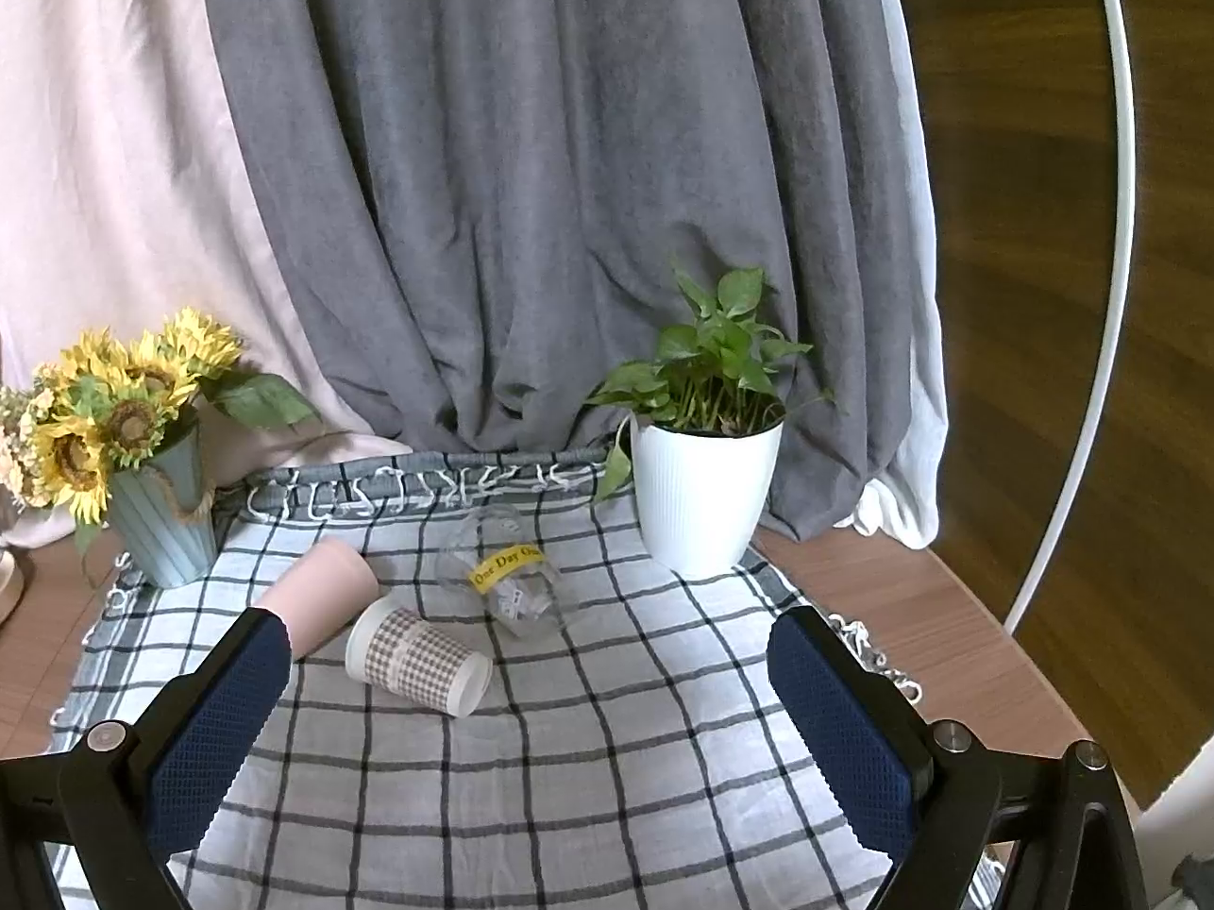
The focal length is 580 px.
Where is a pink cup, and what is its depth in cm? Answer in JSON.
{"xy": [328, 588], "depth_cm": 47.2}
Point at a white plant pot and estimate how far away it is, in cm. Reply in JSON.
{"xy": [699, 490], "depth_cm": 48.5}
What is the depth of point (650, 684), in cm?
42.3
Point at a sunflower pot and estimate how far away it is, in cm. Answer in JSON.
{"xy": [160, 503], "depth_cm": 49.6}
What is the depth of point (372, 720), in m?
0.401
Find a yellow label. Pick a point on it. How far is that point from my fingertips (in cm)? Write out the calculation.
Where the fingertips would meet: at (531, 605), depth: about 12.9 cm
Yellow label: at (490, 571), depth: about 47.2 cm
Forward = object depth - fingertip depth = 47.2 - 12.9 = 34.3 cm
Right of the fingertips: about -3.1 cm
Down from the fingertips: about 6.7 cm
Straight-line distance = sqrt(forward^2 + right^2 + down^2) = sqrt(34.3^2 + (-3.1)^2 + 6.7^2) = 35.1 cm
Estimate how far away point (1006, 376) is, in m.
0.397
